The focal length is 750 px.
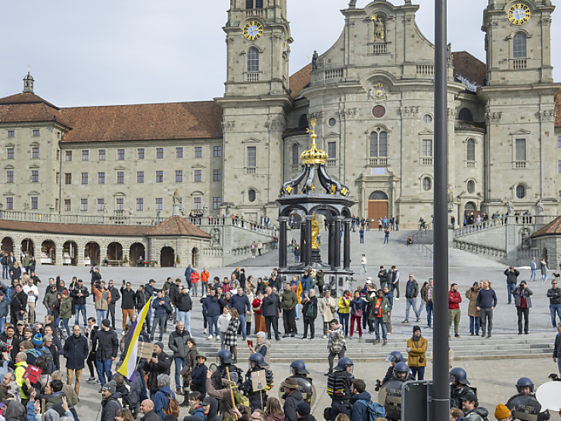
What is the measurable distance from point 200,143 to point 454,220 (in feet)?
93.2

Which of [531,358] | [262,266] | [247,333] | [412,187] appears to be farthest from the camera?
[412,187]

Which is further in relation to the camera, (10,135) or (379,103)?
(10,135)

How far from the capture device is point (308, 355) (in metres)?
22.1

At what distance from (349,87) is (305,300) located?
46.9 metres

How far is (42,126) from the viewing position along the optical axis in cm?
8064

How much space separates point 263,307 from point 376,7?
168 feet

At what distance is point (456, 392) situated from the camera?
10762mm

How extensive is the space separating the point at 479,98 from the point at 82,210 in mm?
42287

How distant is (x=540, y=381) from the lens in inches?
703

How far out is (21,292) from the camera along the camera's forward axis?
977 inches

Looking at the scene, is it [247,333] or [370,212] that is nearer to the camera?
[247,333]

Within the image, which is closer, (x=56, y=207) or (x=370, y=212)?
(x=370, y=212)

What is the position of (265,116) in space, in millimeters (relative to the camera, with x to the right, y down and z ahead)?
(-1400, -9112, 74207)

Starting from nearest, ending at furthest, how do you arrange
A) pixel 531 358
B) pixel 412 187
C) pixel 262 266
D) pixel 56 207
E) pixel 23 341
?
1. pixel 23 341
2. pixel 531 358
3. pixel 262 266
4. pixel 412 187
5. pixel 56 207

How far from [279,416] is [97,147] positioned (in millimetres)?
74694

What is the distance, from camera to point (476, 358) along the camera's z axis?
69.0ft

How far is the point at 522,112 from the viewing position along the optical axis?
68954 millimetres

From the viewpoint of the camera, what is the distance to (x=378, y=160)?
6762cm

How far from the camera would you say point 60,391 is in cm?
1074

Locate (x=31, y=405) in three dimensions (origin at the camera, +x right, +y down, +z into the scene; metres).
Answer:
(-3.96, 3.12, 12.12)

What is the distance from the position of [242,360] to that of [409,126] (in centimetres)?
4854

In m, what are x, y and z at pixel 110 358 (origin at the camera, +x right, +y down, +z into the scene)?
(-4.08, 3.56, 18.18)
